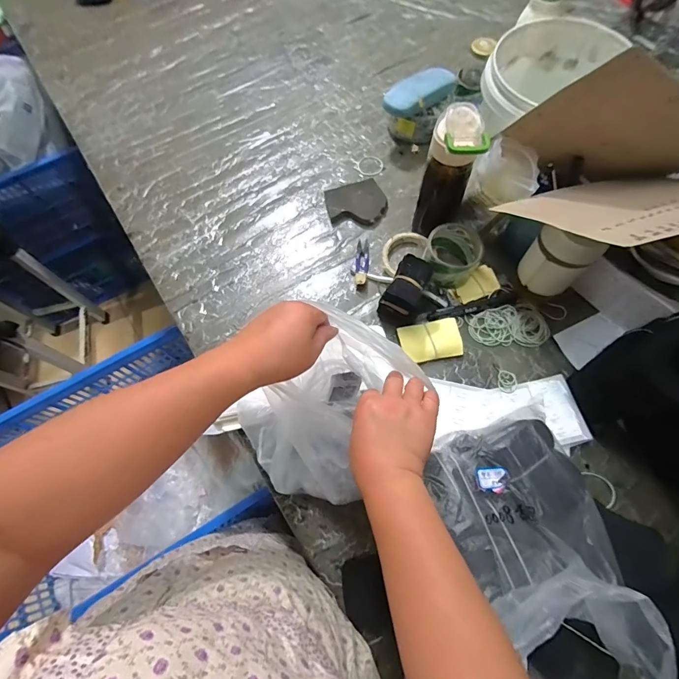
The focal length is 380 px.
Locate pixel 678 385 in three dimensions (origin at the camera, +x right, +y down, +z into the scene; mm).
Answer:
(360, 49, 404)

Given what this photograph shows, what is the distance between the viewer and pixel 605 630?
373 millimetres

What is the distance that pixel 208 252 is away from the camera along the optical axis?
671 millimetres

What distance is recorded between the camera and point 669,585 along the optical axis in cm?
46.8

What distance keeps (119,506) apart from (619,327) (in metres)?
0.692

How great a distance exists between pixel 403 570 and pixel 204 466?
74.8 cm

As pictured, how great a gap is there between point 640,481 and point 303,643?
0.480 meters

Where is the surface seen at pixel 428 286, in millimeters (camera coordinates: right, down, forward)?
(142, -84, 608)

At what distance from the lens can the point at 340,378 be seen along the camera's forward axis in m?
0.465

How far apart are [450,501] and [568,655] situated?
197 millimetres

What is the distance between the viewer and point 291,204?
712mm

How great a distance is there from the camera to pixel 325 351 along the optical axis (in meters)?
0.447

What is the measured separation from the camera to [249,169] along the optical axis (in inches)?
29.31

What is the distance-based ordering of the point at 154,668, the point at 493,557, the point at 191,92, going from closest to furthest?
the point at 154,668 < the point at 493,557 < the point at 191,92

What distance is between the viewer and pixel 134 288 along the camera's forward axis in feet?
5.046

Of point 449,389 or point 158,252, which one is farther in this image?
point 158,252

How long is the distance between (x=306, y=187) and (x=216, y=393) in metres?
0.527

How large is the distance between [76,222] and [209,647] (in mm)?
1374

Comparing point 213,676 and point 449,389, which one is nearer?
point 213,676

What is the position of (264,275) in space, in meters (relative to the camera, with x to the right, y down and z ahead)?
(-0.128, -0.110, 0.653)

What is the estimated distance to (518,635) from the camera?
354mm

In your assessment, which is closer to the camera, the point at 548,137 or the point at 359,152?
the point at 548,137

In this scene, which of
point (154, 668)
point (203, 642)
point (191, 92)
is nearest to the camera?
point (154, 668)
